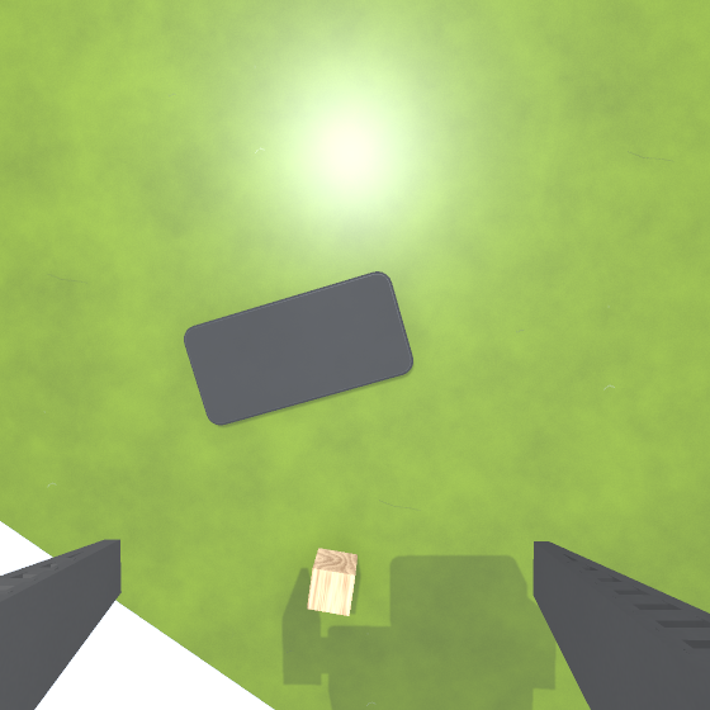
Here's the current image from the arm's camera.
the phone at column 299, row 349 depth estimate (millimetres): 328
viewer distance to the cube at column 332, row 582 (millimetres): 320
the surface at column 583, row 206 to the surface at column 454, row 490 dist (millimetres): 203
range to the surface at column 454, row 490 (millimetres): 338
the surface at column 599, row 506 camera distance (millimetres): 332
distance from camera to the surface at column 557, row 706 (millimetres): 346
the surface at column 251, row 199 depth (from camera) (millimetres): 330
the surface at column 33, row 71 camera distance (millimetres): 332
